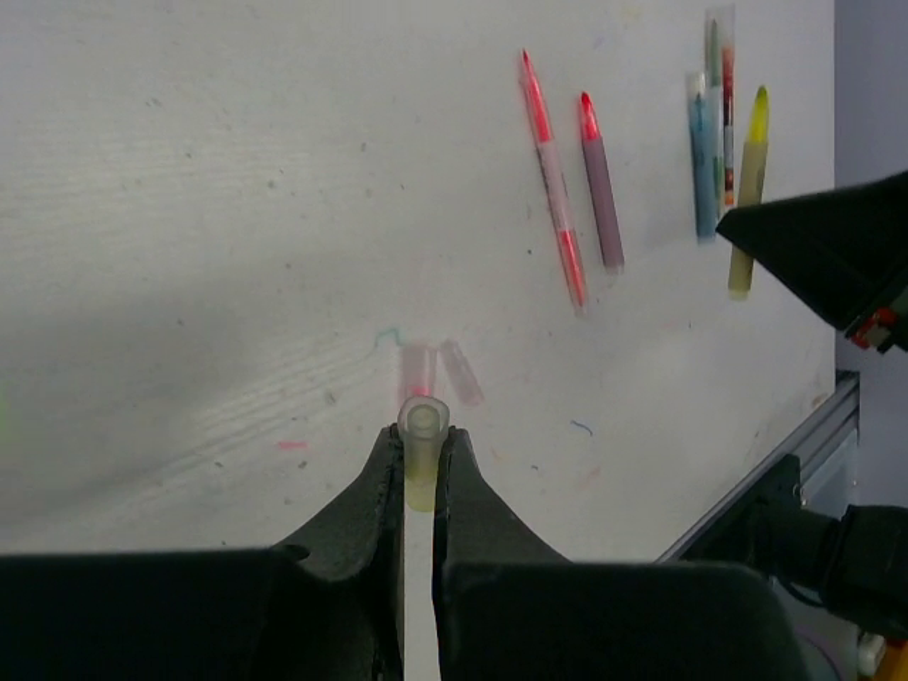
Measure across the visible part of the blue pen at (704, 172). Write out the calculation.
Physical size ≈ 11.8 cm
Edges: (698, 72), (709, 239)
Size in pixels = √((709 - 698)² + (239 - 72)²) = 167 px
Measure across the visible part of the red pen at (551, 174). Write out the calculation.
Physical size ≈ 14.3 cm
Edges: (524, 51), (583, 311)
Size in pixels = √((583 - 524)² + (311 - 51)²) = 267 px
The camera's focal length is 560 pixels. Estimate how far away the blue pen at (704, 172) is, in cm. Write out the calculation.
Depth = focal length × physical size / size in pixels = 560 × 11.8 / 167 = 39.6 cm
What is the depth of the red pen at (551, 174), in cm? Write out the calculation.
Depth = focal length × physical size / size in pixels = 560 × 14.3 / 267 = 30.0 cm
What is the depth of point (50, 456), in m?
0.171
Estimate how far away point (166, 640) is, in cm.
3.0
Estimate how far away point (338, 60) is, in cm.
21.9
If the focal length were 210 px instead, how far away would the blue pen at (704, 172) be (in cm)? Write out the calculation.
Depth = focal length × physical size / size in pixels = 210 × 11.8 / 167 = 14.8 cm
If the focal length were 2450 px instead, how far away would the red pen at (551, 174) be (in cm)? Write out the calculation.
Depth = focal length × physical size / size in pixels = 2450 × 14.3 / 267 = 131.2 cm
